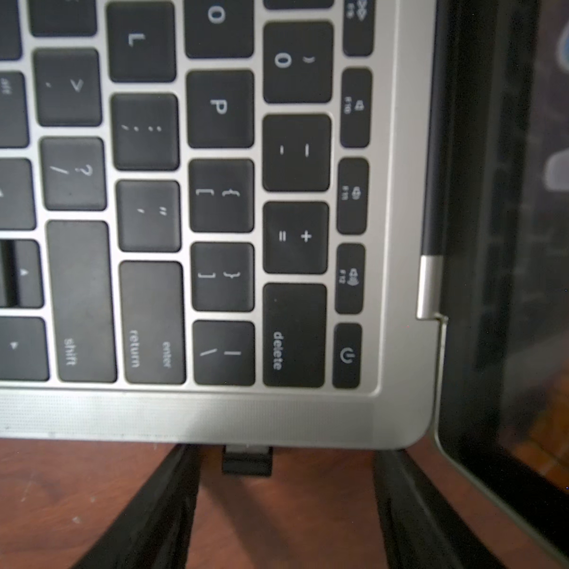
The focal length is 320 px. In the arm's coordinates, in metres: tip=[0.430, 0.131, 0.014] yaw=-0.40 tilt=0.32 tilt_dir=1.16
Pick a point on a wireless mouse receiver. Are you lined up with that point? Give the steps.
Wireless mouse receiver: pixel (247, 460)
Going straight down, the gripper lands at: (289, 457)
Offset right in the image ≈ -0.012 m
Offset up in the image ≈ 0.005 m
Image right, in the arm's axes = (cos(yaw), sin(yaw)) = (cos(-0.40), sin(-0.40)) = (0.921, -0.389)
Image up, in the arm's axes = (-sin(yaw), cos(yaw)) = (0.389, 0.921)
Move = offset right * image right + offset up * image up = -0.012 * (0.921, -0.389) + 0.005 * (0.389, 0.921) = (-0.009, 0.009) m
Target = tip + move = (0.430, 0.131) + (-0.009, 0.009) = (0.421, 0.140) m
Distance to move = sqrt((-0.009)^2 + 0.009^2) = 0.013 m
Lined up (within 0.02 m)? 0.013 < 0.02, so yes
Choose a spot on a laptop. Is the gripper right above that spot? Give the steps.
Laptop: pixel (192, 413)
Going straight down, the gripper lands at: (289, 457)
Offset right in the image ≈ -0.026 m
Offset up in the image ≈ 0.020 m
Image right, in the arm's axes = (cos(yaw), sin(yaw)) = (cos(-0.40), sin(-0.40)) = (0.921, -0.389)
Image up, in the arm's axes = (-sin(yaw), cos(yaw)) = (0.389, 0.921)
Move = offset right * image right + offset up * image up = -0.026 * (0.921, -0.389) + 0.020 * (0.389, 0.921) = (-0.016, 0.029) m
Target = tip + move = (0.430, 0.131) + (-0.016, 0.029) = (0.414, 0.160) m
Distance to move = sqrt((-0.016)^2 + 0.029^2) = 0.033 m
Lined up (within 0.02 m)? 0.033 >= 0.02, so no
